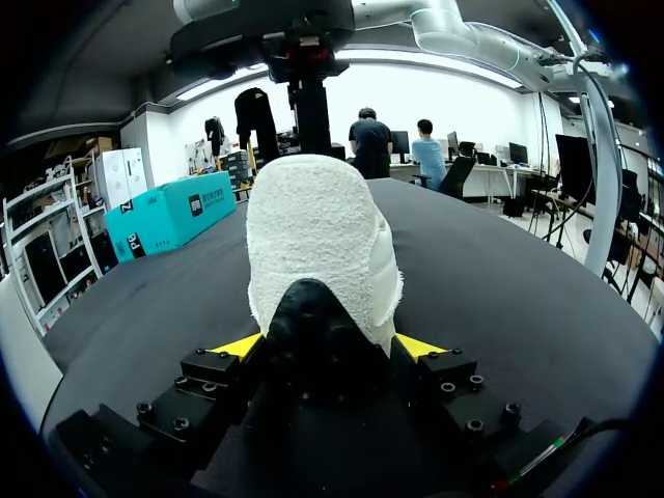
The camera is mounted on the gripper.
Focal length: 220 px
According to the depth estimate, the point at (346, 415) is 9.2 cm from the camera.
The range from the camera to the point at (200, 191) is 52.9 cm.
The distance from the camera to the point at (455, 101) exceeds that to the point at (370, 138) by 68.3 cm.
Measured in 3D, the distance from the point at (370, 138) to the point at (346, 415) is 216.3 cm.
